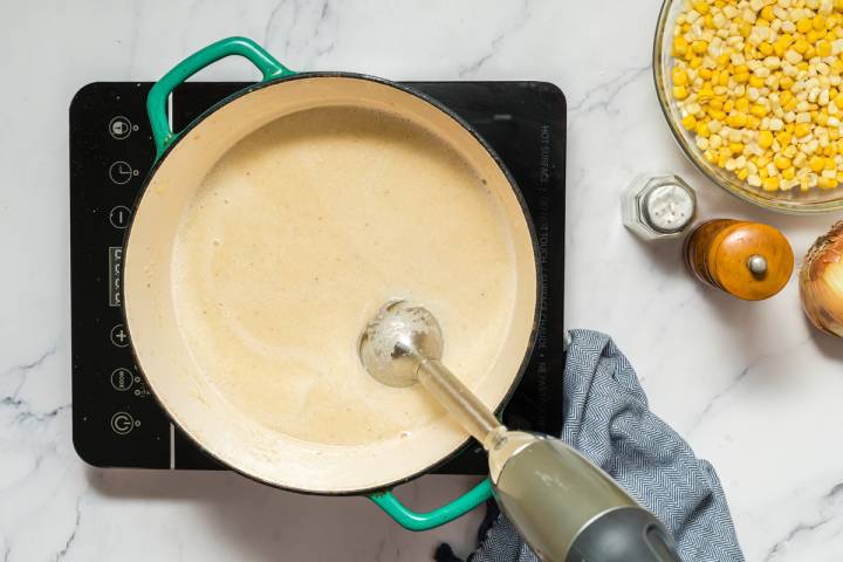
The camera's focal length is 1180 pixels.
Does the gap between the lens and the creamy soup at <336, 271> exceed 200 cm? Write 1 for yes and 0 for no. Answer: 0
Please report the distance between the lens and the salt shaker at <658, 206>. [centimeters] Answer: 82.4 cm
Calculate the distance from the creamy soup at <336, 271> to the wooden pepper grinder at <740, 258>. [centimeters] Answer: 27.1 cm
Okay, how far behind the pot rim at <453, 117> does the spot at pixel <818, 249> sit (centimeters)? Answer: 13.1 cm
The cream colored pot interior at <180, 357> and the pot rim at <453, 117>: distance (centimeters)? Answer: 25.9 cm
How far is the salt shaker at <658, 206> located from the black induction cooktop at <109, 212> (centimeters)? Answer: 38.7 cm
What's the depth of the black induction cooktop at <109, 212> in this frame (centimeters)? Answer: 83.3 cm
